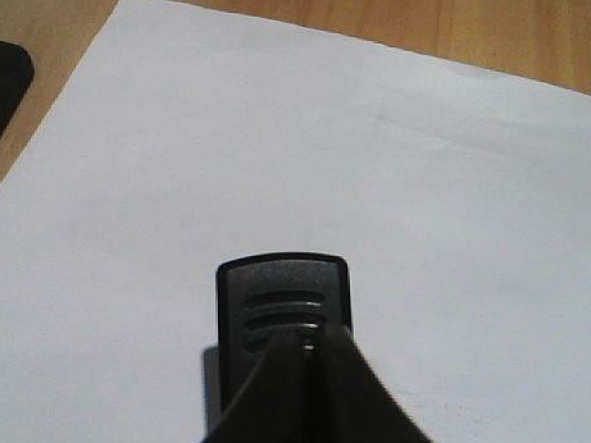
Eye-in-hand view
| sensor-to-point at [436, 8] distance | 33.3 cm. |
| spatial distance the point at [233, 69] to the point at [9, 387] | 17.3 cm. |
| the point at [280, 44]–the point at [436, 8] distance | 8.7 cm. |
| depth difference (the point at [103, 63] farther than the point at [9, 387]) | 8.0 cm. |
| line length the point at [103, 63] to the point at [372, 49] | 13.5 cm. |
